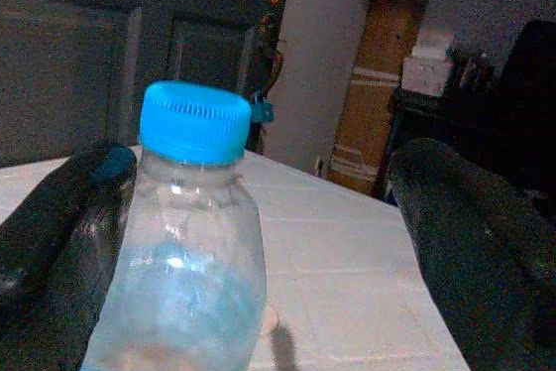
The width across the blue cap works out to 1 in.
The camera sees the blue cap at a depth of 4 in.
